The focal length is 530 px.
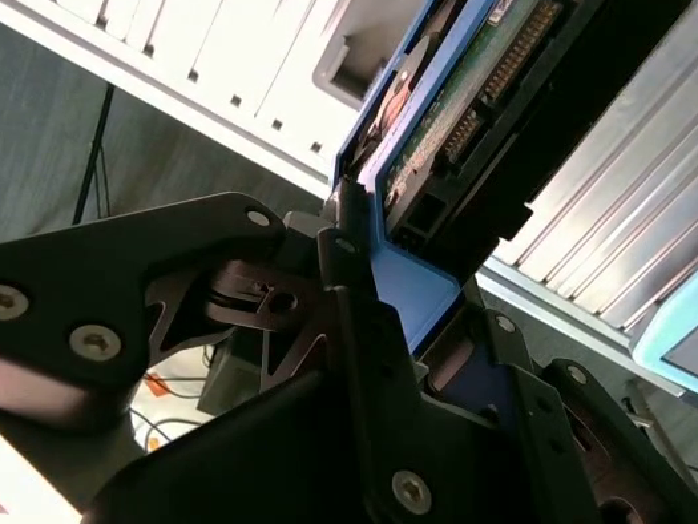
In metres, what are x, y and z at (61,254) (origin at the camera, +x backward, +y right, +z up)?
(-0.079, -0.043, 0.001)

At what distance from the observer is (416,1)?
0.412 meters

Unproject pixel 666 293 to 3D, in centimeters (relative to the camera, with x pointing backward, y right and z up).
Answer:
(-55.8, 34.4, -3.4)

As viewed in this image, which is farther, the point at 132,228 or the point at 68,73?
the point at 68,73

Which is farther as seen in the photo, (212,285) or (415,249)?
(415,249)

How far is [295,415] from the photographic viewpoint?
2.99 inches

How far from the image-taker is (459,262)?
134 mm

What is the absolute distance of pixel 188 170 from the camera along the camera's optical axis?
135.8 cm

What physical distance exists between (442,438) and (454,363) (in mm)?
42

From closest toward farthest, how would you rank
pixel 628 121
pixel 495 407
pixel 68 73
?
pixel 495 407 < pixel 628 121 < pixel 68 73

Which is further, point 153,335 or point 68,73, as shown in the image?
point 68,73

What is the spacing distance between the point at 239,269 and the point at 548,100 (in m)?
0.075

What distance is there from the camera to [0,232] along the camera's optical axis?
1.446 m

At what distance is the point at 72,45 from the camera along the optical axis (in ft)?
1.433

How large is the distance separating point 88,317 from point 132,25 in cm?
43.3

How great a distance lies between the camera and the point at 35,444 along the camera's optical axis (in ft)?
0.214

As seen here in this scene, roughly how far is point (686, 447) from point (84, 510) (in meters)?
2.316

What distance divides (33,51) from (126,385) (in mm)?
1427

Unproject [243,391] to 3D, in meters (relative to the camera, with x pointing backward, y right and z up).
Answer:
(-1.236, -0.247, -0.306)

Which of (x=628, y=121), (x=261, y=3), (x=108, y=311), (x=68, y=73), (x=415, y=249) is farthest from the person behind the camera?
(x=68, y=73)

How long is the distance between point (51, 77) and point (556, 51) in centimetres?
140.6

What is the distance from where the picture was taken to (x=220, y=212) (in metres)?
0.106

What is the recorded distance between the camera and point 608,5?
105 mm
